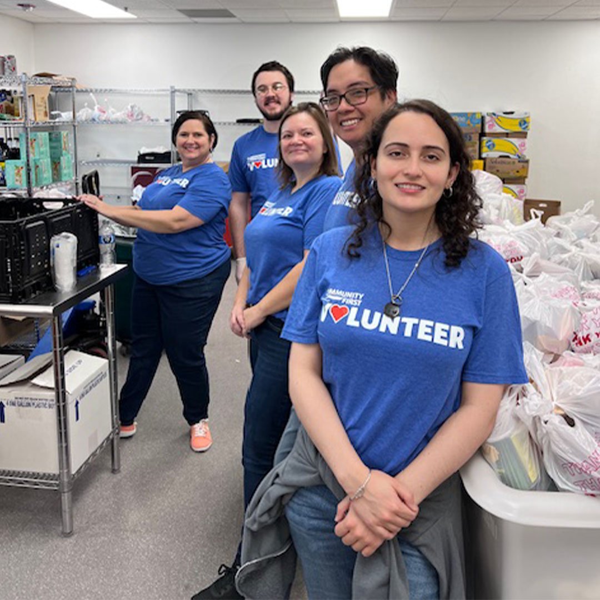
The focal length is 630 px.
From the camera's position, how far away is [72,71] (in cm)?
757

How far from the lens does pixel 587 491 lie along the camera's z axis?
39.9 inches

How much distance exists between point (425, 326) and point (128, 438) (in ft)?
7.14

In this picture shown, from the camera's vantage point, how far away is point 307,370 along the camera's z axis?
1.22 m

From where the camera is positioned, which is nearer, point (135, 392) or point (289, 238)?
point (289, 238)

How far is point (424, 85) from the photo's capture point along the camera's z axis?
23.3 ft

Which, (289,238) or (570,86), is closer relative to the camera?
(289,238)

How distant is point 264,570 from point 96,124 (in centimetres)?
674

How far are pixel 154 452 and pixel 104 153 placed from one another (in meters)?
5.66

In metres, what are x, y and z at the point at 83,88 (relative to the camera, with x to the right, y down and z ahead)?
(-2.43, -2.37, 7.10)

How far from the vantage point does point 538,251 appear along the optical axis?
2.55m

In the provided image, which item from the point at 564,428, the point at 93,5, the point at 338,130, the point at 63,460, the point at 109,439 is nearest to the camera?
the point at 564,428

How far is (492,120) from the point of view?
666cm

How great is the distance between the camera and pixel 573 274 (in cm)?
227

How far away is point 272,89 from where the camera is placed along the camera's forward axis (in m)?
2.75

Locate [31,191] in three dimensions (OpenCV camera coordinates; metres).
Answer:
(-2.20, -0.89, 5.18)

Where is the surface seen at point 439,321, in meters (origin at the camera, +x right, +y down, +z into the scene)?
(0.24, 0.04, 1.07)

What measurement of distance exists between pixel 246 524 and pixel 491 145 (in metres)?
6.15

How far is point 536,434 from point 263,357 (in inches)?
33.0

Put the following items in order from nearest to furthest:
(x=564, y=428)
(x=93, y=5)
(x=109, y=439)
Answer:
(x=564, y=428), (x=109, y=439), (x=93, y=5)

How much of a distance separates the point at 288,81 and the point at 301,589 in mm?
2035

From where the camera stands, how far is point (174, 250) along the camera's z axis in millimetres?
2609

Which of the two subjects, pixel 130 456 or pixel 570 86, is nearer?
pixel 130 456
